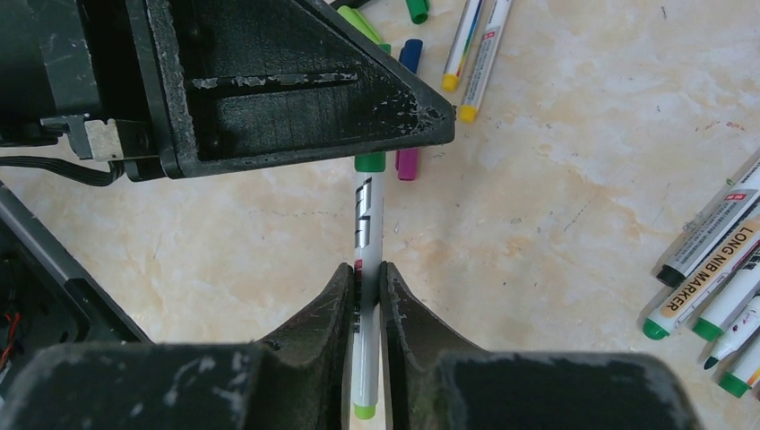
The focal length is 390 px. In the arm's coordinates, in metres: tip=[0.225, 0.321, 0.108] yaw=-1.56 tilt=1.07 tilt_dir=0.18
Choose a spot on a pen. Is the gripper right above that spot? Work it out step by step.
Pen: at (492, 39)
Spot straight below the gripper: (370, 270)
Error right in the image ≈ 0.051 m
Error up in the image ≈ 0.138 m
Image right, in the arm's axes = (cos(yaw), sin(yaw)) = (cos(-1.56), sin(-1.56)) = (0.011, -1.000)
Image up, in the arm's axes = (-sin(yaw), cos(yaw)) = (1.000, 0.011)
Move = error right * image right + error up * image up = 0.051 * (0.011, -1.000) + 0.138 * (1.000, 0.011) = (0.139, -0.049) m
Goal = tip + move = (0.225, 0.321) + (0.139, -0.049) = (0.364, 0.272) m
Distance to move = sqrt(0.139^2 + (-0.049)^2) = 0.147 m
Lined up (within 0.02 m)? 0.147 >= 0.02, so no
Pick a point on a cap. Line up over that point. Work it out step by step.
Cap: at (732, 384)
Spot straight below the gripper: (370, 270)
Error right in the image ≈ 0.149 m
Error up in the image ≈ -0.052 m
Image right, in the arm's axes = (cos(yaw), sin(yaw)) = (cos(-1.56), sin(-1.56)) = (0.011, -1.000)
Image up, in the arm's axes = (-sin(yaw), cos(yaw)) = (1.000, 0.011)
Move = error right * image right + error up * image up = 0.149 * (0.011, -1.000) + (-0.052) * (1.000, 0.011) = (-0.050, -0.150) m
Goal = tip + move = (0.225, 0.321) + (-0.050, -0.150) = (0.175, 0.171) m
Distance to move = sqrt((-0.050)^2 + (-0.150)^2) = 0.158 m
Lined up already (within 0.02 m)? 0.158 >= 0.02, so no
